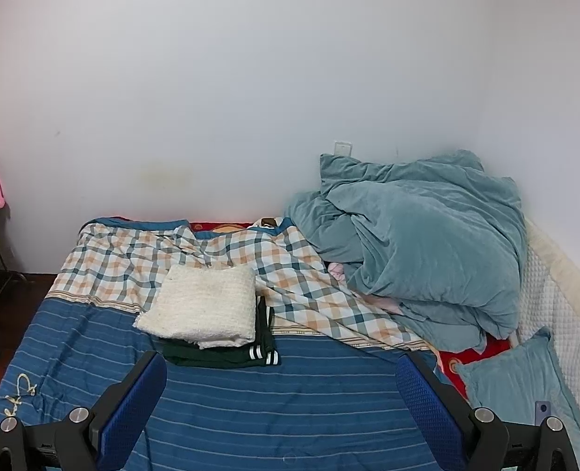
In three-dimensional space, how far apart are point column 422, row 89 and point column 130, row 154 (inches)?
It's about 67.5 inches.
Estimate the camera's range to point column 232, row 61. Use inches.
The depth is 48.2 inches.
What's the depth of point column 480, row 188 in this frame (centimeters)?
I'd estimate 120.3 centimeters.
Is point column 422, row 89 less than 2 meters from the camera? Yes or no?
Yes
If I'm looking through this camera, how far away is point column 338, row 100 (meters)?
Around 1.420 meters.
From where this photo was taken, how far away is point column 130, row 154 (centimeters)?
Maybe 143.5 centimeters.
